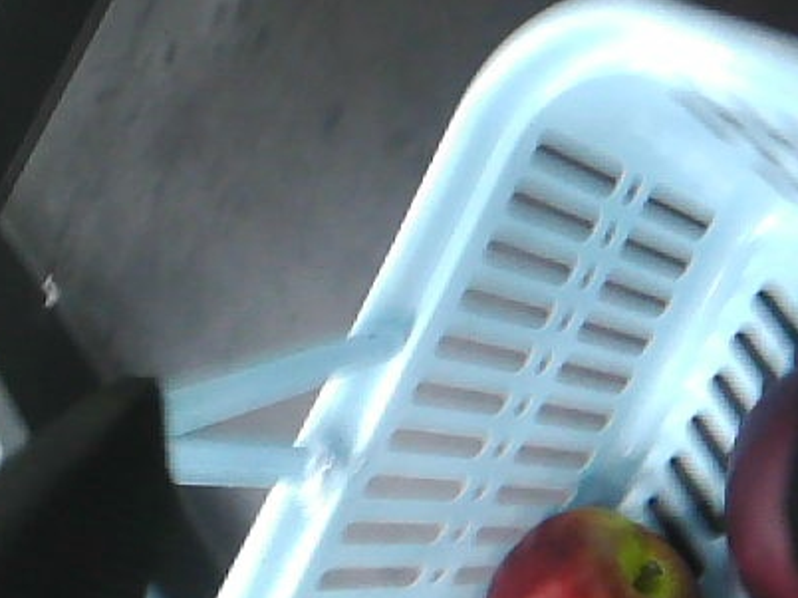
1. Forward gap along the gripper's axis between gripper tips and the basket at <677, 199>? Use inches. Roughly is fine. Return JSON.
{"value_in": 9}
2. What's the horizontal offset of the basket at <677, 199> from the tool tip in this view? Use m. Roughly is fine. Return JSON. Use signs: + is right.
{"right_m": 0.07}
